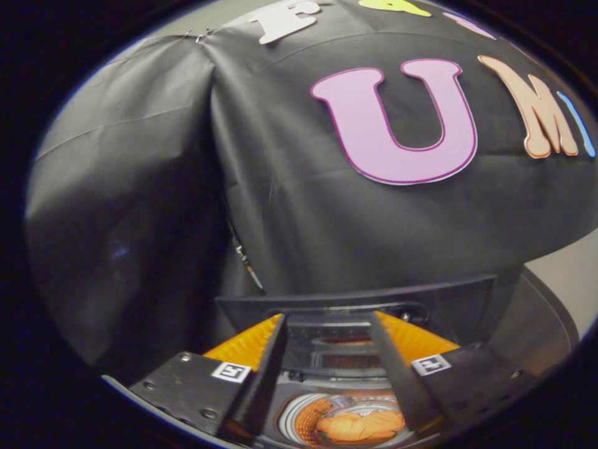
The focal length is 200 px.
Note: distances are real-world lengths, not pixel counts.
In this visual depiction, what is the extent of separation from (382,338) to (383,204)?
12.34 inches

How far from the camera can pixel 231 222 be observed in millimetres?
452

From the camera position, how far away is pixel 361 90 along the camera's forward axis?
29.4 centimetres

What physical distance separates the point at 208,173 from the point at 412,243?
45.1 centimetres

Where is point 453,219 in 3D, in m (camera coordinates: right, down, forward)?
(0.290, -0.015, 0.306)

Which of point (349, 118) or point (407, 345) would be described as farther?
point (349, 118)

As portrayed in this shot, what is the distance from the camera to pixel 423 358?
0.057 m

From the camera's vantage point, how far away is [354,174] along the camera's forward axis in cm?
36.9

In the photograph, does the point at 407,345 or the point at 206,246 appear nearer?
the point at 407,345

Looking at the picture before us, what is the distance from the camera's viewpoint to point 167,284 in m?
0.296

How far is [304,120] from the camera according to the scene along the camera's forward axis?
367mm

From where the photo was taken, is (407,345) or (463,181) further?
(463,181)

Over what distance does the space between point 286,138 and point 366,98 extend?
0.186 metres

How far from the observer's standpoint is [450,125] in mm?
248

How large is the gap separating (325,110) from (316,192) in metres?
0.197

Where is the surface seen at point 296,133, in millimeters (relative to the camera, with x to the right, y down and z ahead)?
(-12, -215, 383)

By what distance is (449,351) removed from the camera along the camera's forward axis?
0.055 m
